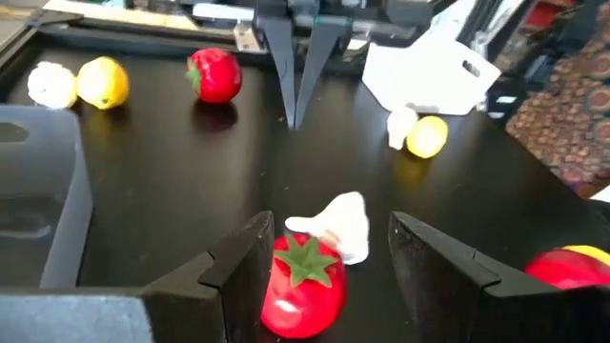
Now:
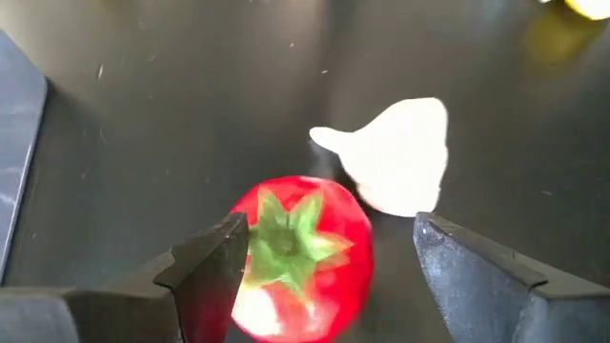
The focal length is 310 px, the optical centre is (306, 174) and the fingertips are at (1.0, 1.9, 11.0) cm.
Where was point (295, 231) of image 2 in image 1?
[308, 255]
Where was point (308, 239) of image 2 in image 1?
[316, 258]
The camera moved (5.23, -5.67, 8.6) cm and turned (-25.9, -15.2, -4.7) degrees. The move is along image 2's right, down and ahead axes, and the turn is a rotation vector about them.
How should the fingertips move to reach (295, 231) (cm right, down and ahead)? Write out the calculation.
In image 1: (308, 255)
Lens distortion: small
Without the rotation = (308, 255) rotated by (25.9, 15.2, 4.7) degrees = (392, 115)
Shift in y = 115 − 231 = -116 px
Pixels from centre = 115 − 174 = -59 px
Depth = (focal length × move down − pixels from centre × move ahead) / shift = (310 × (-5.67) − (-59) × 8.6) / (-116) = (-1757.7 − (-507.4)) / (-116) = -1250.3 / (-116) = 10.8 cm
Right of the camera = (x − centre x) × depth / focal length = (295 − 306) × 10.8 / 310 = -0.4 cm
Down from the camera = (y − centre y) × depth / focal length = (231 − 174) × 10.8 / 310 = 2.0 cm
Offset = (right, down, depth) − fingertips = (-0.4, 2.0, 10.8) − (1.0, 1.9, 11.0) = (-1.4, 0.1, -0.2) cm
Would the fingertips close on that exact spot? yes
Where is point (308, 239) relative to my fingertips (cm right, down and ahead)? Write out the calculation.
In image 1: (316, 258)
Lens distortion: small
Without the rotation = (316, 258) rotated by (25.9, 15.2, 4.7) degrees = (400, 119)
Shift in y = 119 − 239 = -120 px
Pixels from centre = 119 − 174 = -55 px
Depth = (focal length × move down − pixels from centre × move ahead) / shift = (310 × (-5.67) − (-55) × 8.6) / (-120) = (-1757.7 − (-473)) / (-120) = -1284.7 / (-120) = 10.7 cm
Right of the camera = (x − centre x) × depth / focal length = (308 − 306) × 10.7 / 310 = 0.1 cm
Down from the camera = (y − centre y) × depth / focal length = (239 − 174) × 10.7 / 310 = 2.2 cm
Offset = (right, down, depth) − fingertips = (0.1, 2.2, 10.7) − (1.0, 1.9, 11.0) = (-0.9, 0.3, -0.3) cm
Would the fingertips close on that exact spot? yes
